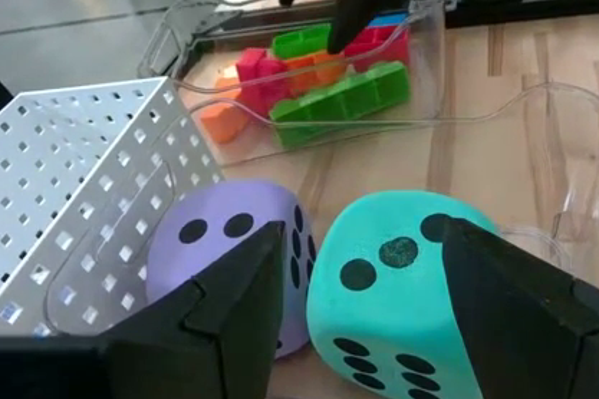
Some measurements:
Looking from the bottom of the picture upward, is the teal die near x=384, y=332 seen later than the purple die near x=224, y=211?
no
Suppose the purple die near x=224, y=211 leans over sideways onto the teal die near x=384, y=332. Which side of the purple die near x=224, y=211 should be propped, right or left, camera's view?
right
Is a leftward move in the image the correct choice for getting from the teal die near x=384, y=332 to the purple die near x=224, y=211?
yes
